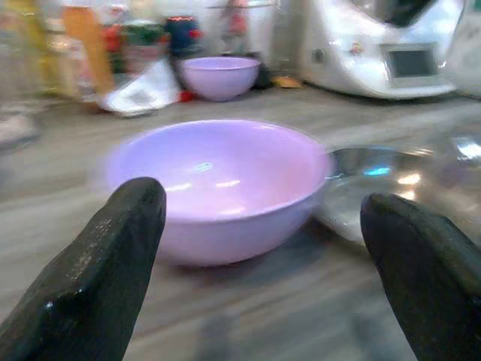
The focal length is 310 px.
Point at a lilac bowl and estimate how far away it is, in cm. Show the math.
Position in the image: (218, 78)
Endpoints: (183, 78), (255, 78)
Size in the image = 255 - 183 = 72 px
Actual size ≈ 13.0 cm
Distance from the camera = focal length * actual size / size in the image = 310 * 13.0 / 72 = 56.0 cm
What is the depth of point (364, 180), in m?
0.274
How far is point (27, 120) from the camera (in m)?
0.398
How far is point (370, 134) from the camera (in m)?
0.411
